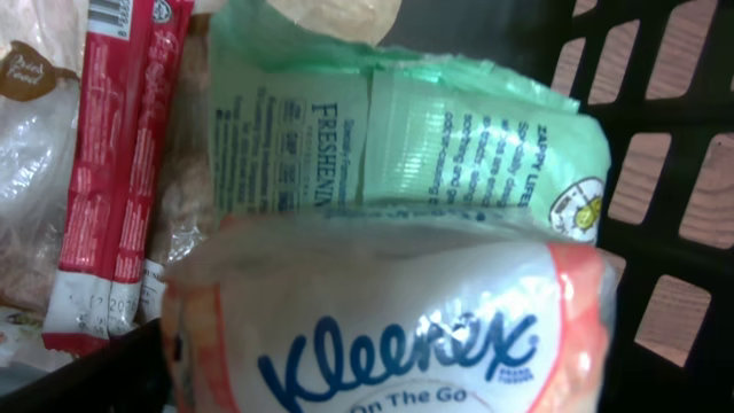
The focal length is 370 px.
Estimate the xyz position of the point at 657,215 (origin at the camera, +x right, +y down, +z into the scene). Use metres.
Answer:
(0.078, 0.002, 0.099)

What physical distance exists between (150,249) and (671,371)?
164 millimetres

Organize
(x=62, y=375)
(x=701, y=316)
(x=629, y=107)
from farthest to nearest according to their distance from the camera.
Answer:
(x=629, y=107)
(x=701, y=316)
(x=62, y=375)

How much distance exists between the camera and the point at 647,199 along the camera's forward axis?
10.2cm

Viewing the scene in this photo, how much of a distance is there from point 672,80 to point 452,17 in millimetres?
89

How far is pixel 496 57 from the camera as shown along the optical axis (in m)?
0.164

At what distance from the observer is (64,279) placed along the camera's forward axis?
13.3cm

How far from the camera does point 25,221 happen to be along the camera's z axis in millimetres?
139

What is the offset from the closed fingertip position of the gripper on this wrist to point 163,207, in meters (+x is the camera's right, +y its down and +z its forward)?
(-0.076, -0.034, 0.044)

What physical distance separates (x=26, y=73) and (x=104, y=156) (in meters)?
0.053

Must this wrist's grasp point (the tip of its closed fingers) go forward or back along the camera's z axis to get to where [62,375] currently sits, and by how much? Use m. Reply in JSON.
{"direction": "back", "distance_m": 0.031}

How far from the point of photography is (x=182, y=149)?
0.140 m

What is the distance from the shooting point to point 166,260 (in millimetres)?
142

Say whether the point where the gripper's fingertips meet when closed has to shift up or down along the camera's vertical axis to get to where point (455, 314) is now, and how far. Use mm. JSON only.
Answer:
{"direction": "up", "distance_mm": 18}

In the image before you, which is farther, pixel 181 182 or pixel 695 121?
pixel 181 182

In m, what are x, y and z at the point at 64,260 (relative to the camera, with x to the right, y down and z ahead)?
(-0.109, 0.019, 0.132)

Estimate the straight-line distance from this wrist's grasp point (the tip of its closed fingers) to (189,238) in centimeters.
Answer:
8.7

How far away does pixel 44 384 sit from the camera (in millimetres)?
61

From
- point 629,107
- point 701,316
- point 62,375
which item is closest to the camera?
point 62,375

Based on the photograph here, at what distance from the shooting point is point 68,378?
0.063m

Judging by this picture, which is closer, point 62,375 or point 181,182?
point 62,375

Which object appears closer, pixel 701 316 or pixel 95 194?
pixel 701 316

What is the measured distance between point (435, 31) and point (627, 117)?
0.084 meters

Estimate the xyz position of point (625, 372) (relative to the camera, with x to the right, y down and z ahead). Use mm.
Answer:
(48, 31, 69)

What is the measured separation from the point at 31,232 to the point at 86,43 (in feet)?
0.242

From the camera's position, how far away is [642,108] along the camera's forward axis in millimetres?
110

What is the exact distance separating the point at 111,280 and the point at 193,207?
3.9 cm
